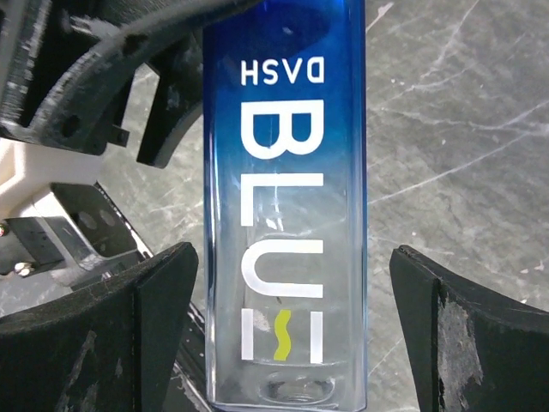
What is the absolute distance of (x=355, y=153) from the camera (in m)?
0.126

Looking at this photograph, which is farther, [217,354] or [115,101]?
[115,101]

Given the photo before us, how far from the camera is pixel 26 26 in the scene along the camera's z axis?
112mm

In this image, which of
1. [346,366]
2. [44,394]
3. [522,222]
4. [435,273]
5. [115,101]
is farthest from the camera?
[522,222]

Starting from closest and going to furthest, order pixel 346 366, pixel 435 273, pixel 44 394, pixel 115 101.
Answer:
pixel 44 394 < pixel 435 273 < pixel 346 366 < pixel 115 101

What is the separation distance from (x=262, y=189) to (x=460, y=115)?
13.95 inches

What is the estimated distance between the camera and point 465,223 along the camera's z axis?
0.387m

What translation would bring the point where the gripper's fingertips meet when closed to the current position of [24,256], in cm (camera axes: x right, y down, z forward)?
(-10.5, 0.2, 0.4)

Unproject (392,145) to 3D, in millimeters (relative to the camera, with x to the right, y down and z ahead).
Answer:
(136, -70, 418)

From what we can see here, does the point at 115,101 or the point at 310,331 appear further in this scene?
the point at 115,101

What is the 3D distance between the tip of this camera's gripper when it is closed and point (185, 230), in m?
0.355

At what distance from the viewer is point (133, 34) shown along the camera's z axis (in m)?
0.120

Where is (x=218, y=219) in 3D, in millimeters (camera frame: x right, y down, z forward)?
(-20, 5, 137)

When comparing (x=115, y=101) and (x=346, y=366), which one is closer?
(x=346, y=366)

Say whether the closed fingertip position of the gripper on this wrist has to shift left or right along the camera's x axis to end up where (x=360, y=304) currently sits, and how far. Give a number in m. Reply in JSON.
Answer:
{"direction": "right", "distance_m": 0.022}

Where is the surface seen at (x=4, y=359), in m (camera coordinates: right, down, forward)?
(-0.040, 0.023, 0.059)

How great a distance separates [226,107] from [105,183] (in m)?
0.444

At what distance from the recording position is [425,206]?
1.316 ft

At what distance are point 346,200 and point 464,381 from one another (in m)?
0.066

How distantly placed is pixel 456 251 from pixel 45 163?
1.229 feet

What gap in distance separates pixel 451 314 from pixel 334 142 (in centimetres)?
6.8

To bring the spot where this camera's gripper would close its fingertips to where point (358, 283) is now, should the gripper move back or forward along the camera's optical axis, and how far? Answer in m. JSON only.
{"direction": "back", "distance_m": 0.023}

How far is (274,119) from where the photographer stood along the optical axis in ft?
0.434

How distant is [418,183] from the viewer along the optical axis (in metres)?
0.406

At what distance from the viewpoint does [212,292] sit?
137 millimetres

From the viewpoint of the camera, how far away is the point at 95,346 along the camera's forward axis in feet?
0.269

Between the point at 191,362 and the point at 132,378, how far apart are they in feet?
1.297
